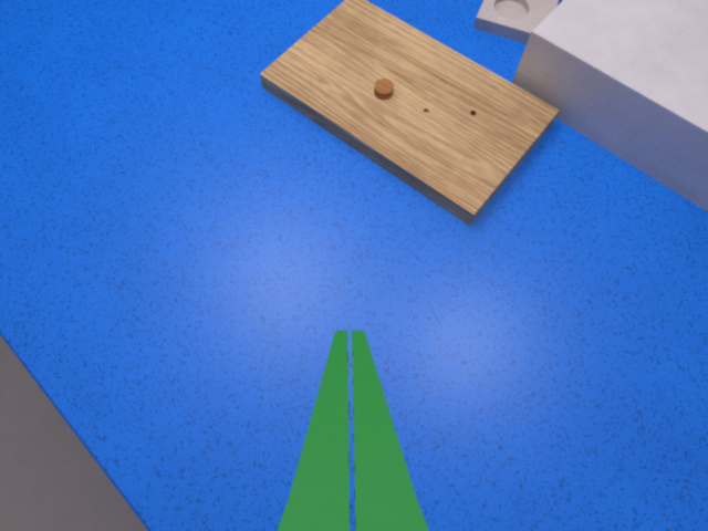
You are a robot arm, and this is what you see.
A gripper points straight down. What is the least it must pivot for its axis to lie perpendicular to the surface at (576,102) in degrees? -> approx. 90°
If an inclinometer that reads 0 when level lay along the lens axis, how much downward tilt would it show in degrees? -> approx. 66°
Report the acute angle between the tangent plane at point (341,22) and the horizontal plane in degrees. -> approx. 0°
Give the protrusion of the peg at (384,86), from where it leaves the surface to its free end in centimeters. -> approx. 0.7 centimetres
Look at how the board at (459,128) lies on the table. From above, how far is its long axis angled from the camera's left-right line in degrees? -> approx. 39°
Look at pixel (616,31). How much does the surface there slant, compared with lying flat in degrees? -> approx. 0°
